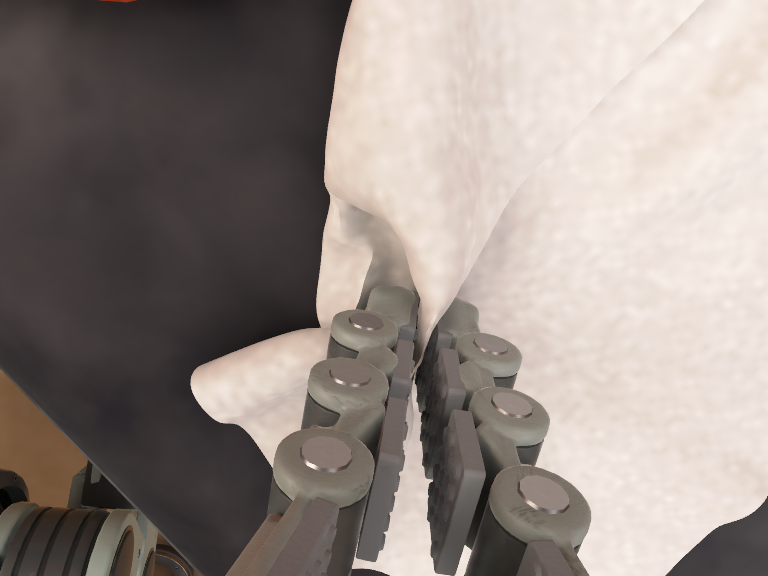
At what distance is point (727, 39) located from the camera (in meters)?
0.14

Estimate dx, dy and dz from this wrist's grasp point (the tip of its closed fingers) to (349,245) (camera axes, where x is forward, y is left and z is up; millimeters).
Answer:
(6, 17, 28)

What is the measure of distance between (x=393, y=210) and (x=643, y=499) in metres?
0.12

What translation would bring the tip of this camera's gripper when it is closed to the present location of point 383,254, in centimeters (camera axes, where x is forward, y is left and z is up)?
(0.7, 0.8, 2.6)

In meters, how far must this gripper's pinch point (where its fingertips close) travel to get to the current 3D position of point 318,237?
0.04

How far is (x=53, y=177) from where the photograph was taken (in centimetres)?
15.6

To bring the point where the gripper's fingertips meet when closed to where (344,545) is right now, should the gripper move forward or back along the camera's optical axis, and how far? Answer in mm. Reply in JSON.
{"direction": "back", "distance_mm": 59}

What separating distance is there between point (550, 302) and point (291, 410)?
0.08 m

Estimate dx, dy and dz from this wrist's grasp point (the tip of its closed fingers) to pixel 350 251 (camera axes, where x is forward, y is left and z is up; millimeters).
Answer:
(8, 17, 27)

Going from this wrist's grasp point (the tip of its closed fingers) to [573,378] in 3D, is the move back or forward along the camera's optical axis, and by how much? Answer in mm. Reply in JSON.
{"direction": "forward", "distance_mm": 21}

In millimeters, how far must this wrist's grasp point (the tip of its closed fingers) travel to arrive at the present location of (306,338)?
28

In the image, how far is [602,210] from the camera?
0.15 m

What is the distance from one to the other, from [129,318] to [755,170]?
165mm

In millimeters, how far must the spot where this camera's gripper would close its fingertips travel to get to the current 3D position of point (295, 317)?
39

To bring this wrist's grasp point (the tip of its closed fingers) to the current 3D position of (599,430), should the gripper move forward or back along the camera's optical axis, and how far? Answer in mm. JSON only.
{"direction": "forward", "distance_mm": 26}

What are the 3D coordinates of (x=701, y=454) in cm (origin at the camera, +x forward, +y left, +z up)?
(17.5, -9.1, -4.8)

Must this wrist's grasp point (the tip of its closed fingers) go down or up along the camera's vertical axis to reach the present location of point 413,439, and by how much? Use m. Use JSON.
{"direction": "down", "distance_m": 0.027}

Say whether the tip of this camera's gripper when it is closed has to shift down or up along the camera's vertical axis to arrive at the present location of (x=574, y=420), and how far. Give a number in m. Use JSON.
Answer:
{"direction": "down", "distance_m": 0.020}

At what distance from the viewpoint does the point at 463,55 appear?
0.428 ft

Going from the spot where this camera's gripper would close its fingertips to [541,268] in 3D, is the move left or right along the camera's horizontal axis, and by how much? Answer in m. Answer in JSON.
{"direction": "right", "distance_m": 0.033}
